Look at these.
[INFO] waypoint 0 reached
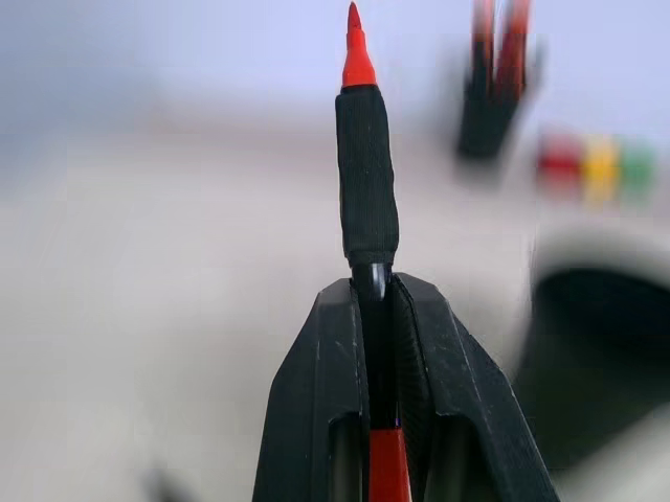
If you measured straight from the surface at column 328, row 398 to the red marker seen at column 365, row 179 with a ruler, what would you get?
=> The distance is about 55 mm.
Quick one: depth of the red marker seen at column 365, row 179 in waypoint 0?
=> 99 mm.
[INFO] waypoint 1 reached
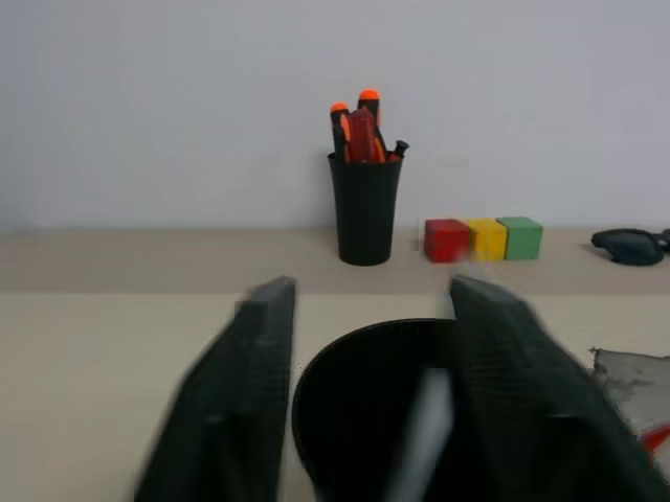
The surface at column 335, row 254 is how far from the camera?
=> 492 mm or so.
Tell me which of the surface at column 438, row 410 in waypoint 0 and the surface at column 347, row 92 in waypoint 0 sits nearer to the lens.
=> Pretty sure it's the surface at column 438, row 410 in waypoint 0.
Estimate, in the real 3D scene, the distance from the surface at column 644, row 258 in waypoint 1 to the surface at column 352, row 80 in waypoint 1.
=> About 391 mm, straight-line.
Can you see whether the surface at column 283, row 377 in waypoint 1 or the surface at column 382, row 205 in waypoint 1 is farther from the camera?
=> The surface at column 382, row 205 in waypoint 1 is the more distant one.
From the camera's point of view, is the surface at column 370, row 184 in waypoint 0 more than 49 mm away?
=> Yes
